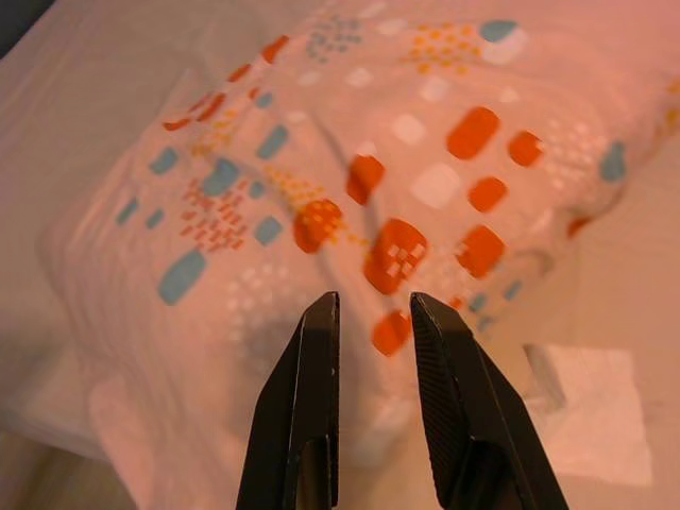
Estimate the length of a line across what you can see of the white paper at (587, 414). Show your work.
True size: about 9.2 cm
Edge pixels: (586, 347), (589, 478)
Size in pixels = sqrt((589 - 586)^2 + (478 - 347)^2) = 131 px
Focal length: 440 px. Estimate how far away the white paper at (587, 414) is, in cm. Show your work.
Depth = focal length * true size / size in pixels = 440 * 9.2 / 131 = 30.9 cm
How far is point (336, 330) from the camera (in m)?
0.093
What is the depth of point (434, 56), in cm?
29.2
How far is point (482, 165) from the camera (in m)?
0.260
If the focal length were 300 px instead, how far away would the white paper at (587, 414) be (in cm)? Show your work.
Depth = focal length * true size / size in pixels = 300 * 9.2 / 131 = 21.1 cm
